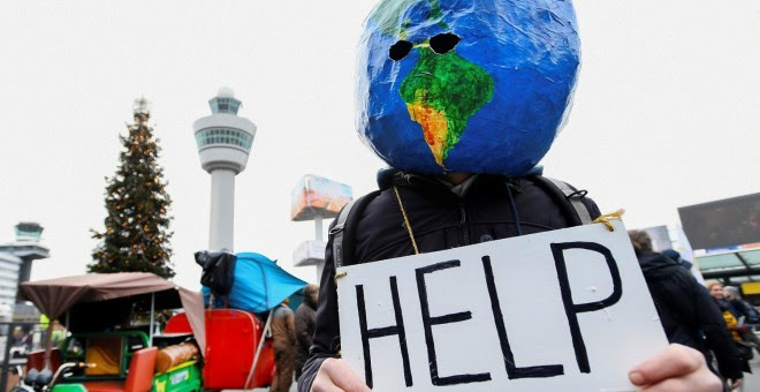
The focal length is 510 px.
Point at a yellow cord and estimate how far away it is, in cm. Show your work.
Position in the image: (407, 220)
Opposite edges: (394, 186), (418, 254)
Apparent size = sqrt((418 - 394)^2 + (254 - 186)^2) = 72 px
Actual size ≈ 14.7 cm
Depth = focal length * actual size / apparent size = 510 * 14.7 / 72 = 104.1 cm
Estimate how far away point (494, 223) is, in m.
1.033
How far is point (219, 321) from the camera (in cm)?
423.2
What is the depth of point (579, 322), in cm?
85.0
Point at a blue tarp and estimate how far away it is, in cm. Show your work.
Position in the image: (258, 285)
Opposite edges: (203, 294), (304, 281)
Apparent size = sqrt((304 - 203)^2 + (294 - 281)^2) = 102 px
Actual size ≈ 93.0 cm
Depth = focal length * actual size / apparent size = 510 * 93.0 / 102 = 465.0 cm
